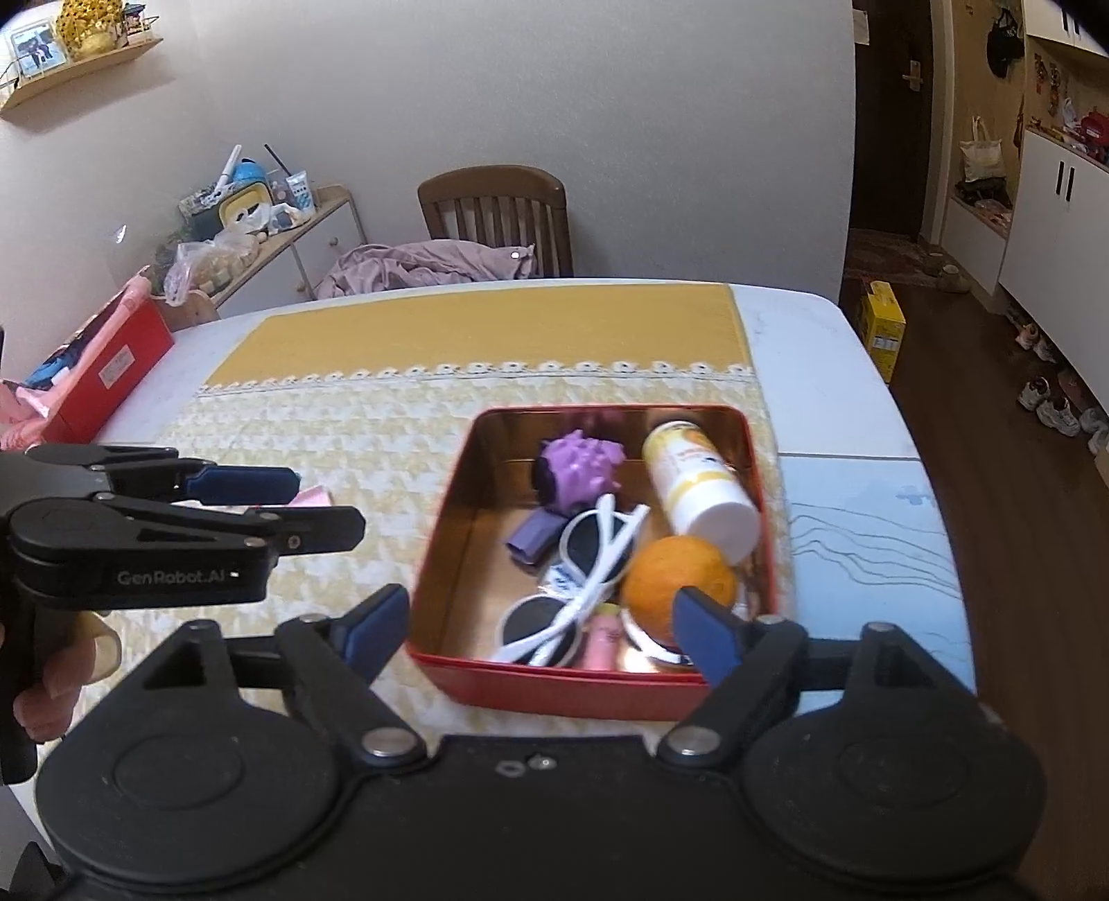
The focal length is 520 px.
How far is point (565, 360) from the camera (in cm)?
48.2
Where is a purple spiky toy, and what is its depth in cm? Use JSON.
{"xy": [575, 467], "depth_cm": 31.5}
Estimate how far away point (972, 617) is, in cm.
87.5
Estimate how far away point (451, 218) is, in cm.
120.2
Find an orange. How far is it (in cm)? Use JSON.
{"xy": [676, 561], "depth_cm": 22.0}
